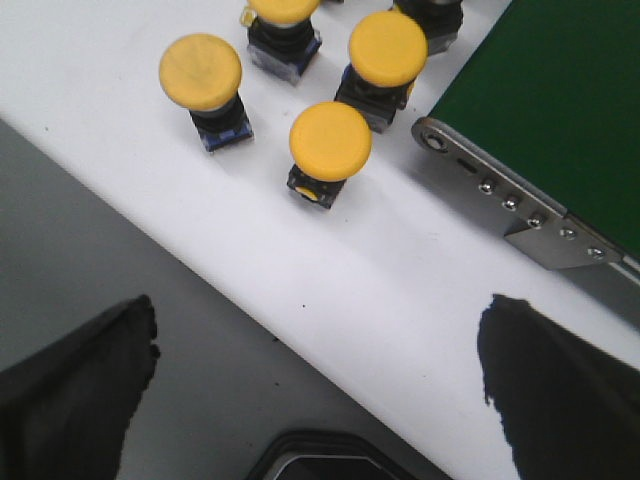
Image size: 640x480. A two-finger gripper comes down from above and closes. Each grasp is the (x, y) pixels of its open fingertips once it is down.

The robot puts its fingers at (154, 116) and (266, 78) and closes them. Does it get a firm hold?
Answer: Yes

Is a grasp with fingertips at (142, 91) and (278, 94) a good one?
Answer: Yes

